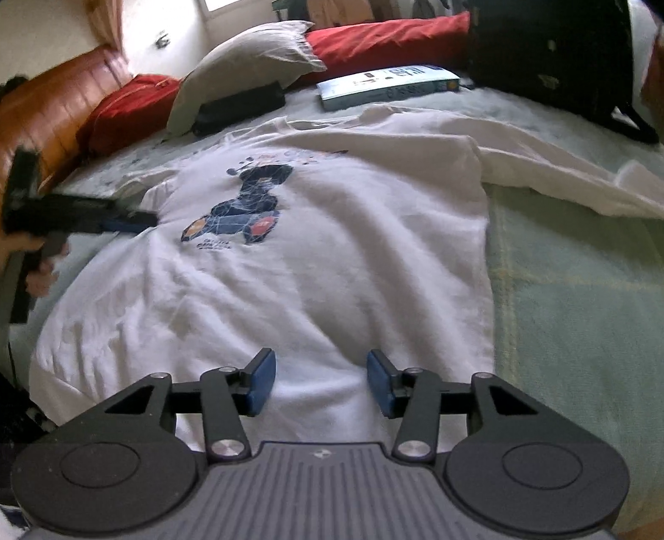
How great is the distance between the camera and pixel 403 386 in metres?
0.093

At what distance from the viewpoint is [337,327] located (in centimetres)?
17.2

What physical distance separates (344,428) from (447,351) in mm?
64

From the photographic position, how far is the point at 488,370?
0.134 metres

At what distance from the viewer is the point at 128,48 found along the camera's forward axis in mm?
1289

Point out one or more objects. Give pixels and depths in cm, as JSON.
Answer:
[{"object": "white sweatshirt", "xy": [333, 255], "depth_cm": 21.2}, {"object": "green bedsheet", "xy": [579, 315], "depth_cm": 14.4}]

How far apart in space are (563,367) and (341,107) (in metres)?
0.519

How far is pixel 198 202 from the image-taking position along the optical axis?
1.074ft

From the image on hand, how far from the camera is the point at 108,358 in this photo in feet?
0.621

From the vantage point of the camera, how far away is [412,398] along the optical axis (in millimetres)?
77

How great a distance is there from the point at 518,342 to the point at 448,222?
98mm

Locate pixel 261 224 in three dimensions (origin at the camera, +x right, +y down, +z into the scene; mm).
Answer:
(-59, -39, 261)

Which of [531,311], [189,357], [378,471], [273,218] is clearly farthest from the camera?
[273,218]

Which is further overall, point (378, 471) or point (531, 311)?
point (531, 311)

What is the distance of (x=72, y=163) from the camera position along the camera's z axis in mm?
1005

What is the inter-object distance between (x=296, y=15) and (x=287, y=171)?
1829 millimetres

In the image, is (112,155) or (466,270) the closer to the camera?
(466,270)

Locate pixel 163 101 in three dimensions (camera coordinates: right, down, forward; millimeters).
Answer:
(-533, -550, 802)
